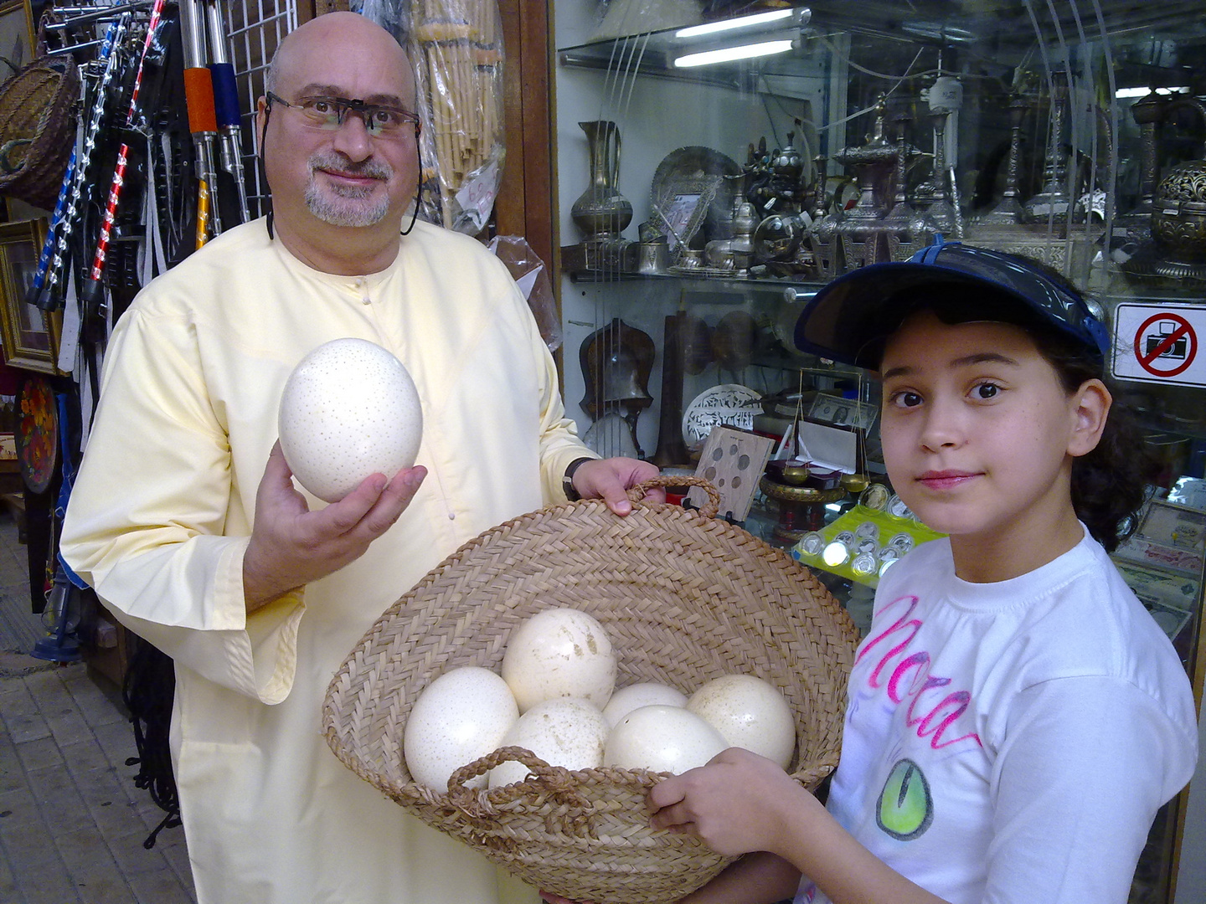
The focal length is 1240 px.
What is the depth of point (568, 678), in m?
1.19
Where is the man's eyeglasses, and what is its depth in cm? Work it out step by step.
Pixel: (345, 106)
Opposite edges: (268, 101), (420, 125)
Apparent size = sqrt((420 - 268)^2 + (125 - 101)^2) = 154 px
Physical size ≈ 16.0 cm
Distance from the camera = focal length * physical size / apparent size = 1240 * 16.0 / 154 = 128.8 cm
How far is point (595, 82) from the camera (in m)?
1.97
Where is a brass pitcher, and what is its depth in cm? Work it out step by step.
Pixel: (602, 186)
Opposite edges: (600, 238), (603, 120)
Apparent size = sqrt((603 - 600)^2 + (238 - 120)^2) = 118 px
Physical size ≈ 18.7 cm
Distance from the camera = focal length * physical size / apparent size = 1240 * 18.7 / 118 = 196.5 cm
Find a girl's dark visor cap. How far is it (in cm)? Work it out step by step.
Pixel: (950, 276)
Opposite edges: (800, 315), (1082, 298)
Apparent size = sqrt((1082 - 800)^2 + (315 - 298)^2) = 283 px
Physical size ≈ 21.2 cm
Distance from the camera = focal length * physical size / apparent size = 1240 * 21.2 / 283 = 92.9 cm
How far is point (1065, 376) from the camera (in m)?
0.92
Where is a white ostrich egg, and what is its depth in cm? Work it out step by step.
Pixel: (348, 417)
Opposite edges: (318, 497), (377, 344)
Apparent size = sqrt((377 - 318)^2 + (497 - 344)^2) = 164 px
Physical size ≈ 14.7 cm
Distance from the camera = focal length * physical size / apparent size = 1240 * 14.7 / 164 = 111.1 cm
